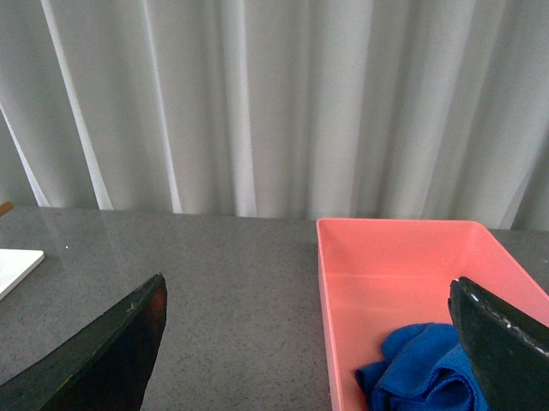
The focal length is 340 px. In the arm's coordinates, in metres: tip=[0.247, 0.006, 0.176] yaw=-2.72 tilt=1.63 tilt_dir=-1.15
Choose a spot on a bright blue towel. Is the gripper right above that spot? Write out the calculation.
Bright blue towel: at (421, 367)
Going straight down, the gripper lands: below the image
Error right in the image ≈ 0.132 m
Error up in the image ≈ 0.153 m
Image right, in the arm's axes = (cos(yaw), sin(yaw)) = (cos(-2.72), sin(-2.72)) = (-0.912, -0.409)
Image up, in the arm's axes = (-sin(yaw), cos(yaw)) = (0.409, -0.912)
Move = error right × image right + error up × image up = 0.132 × (-0.912, -0.409) + 0.153 × (0.409, -0.912) = (-0.058, -0.194) m
Goal = tip + move = (0.247, 0.006) + (-0.058, -0.194) = (0.189, -0.188) m
Distance to move = √((-0.058)² + (-0.194)²) = 0.202 m
Lined up (within 0.02 m)? 0.202 ≥ 0.02, so no
